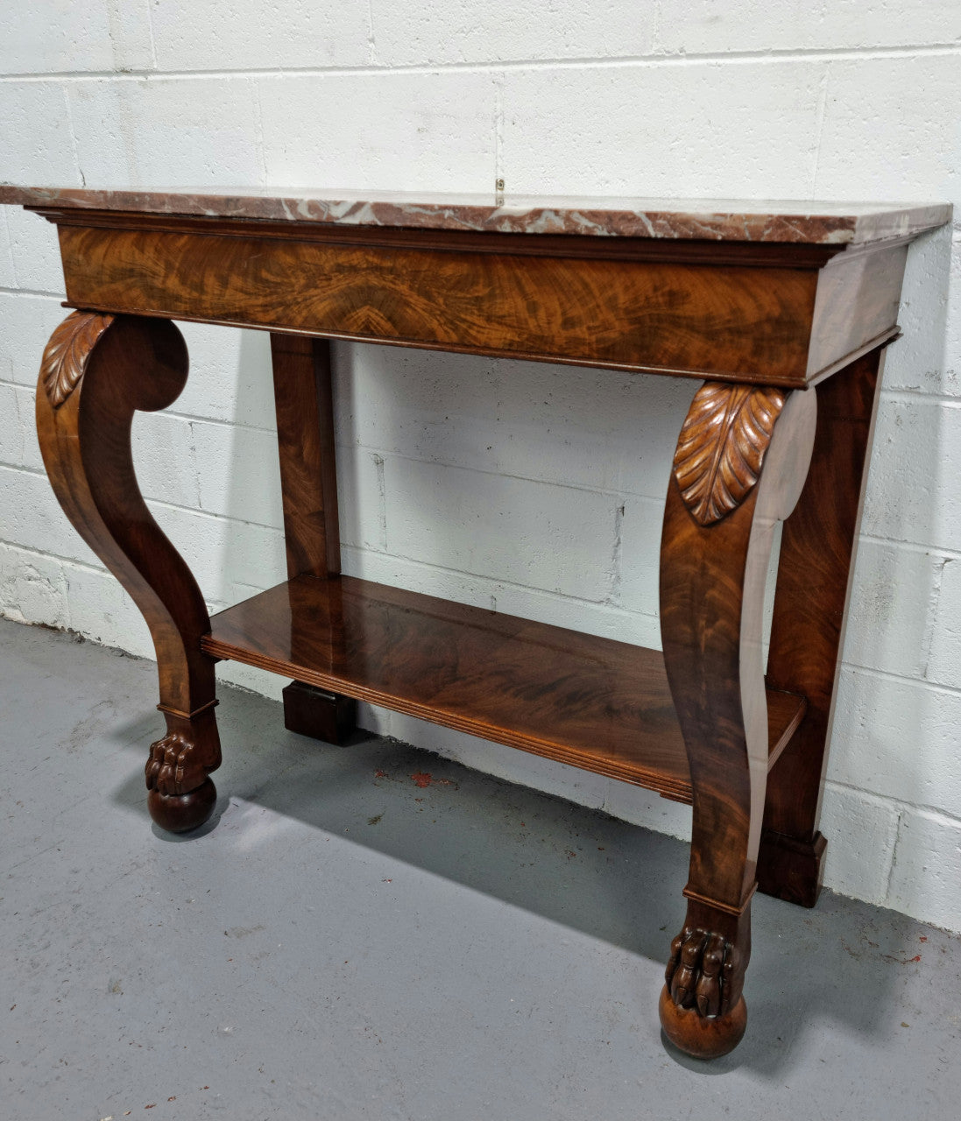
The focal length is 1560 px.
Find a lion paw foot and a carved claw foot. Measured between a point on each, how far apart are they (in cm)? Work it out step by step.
Lion paw foot: at (702, 971), depth ≈ 162.4 cm
Carved claw foot: at (703, 993), depth ≈ 161.3 cm
Gap across the image ≈ 2.1 cm
Depth gap = 162.4 - 161.3 = 1.1 cm
Straight-line distance = √(gap across the image² + depth gap²) = √(2.1² + 1.1²) = 2.4 cm
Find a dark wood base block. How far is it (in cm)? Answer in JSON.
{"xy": [791, 868], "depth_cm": 187.0}
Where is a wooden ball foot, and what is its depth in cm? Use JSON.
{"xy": [702, 1028], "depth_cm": 162.2}
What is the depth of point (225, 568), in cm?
236.8
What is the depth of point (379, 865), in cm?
194.0
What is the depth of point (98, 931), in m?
1.828
